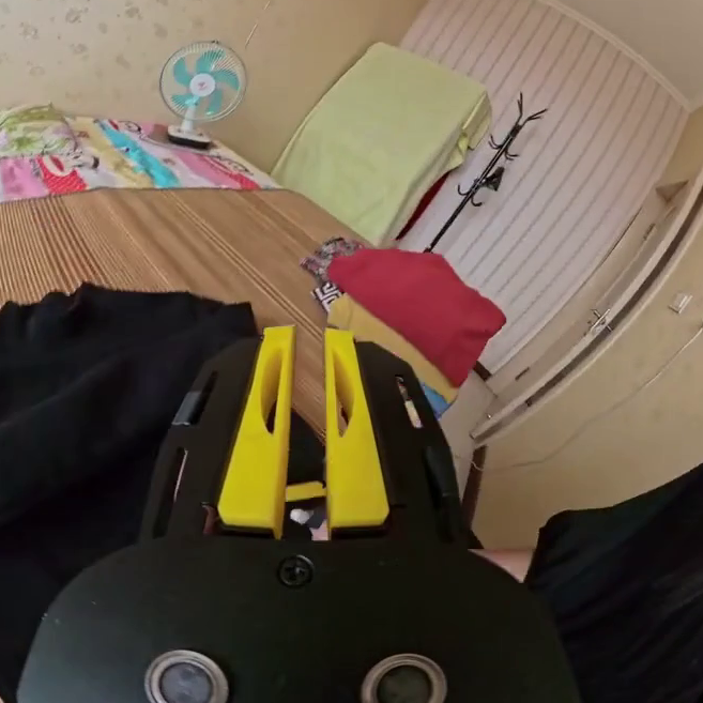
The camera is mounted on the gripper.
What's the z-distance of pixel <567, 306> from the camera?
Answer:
I'd estimate 249.6 cm.
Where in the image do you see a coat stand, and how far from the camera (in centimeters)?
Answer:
<493, 168>, 217.0 cm
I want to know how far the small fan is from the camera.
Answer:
Maybe 102.6 cm.
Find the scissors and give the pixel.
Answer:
I can't tell, because I don't see any scissors.
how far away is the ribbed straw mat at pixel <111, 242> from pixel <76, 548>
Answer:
Looks like 61.5 cm.
